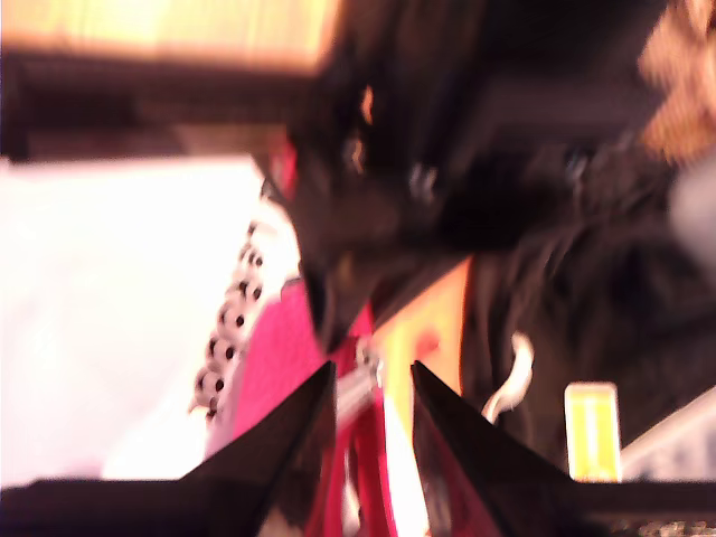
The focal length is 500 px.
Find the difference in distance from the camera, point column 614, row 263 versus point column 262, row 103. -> 30.1cm
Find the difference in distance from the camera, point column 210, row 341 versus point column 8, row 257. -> 4.3cm
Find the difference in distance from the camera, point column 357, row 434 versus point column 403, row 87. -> 6.9cm
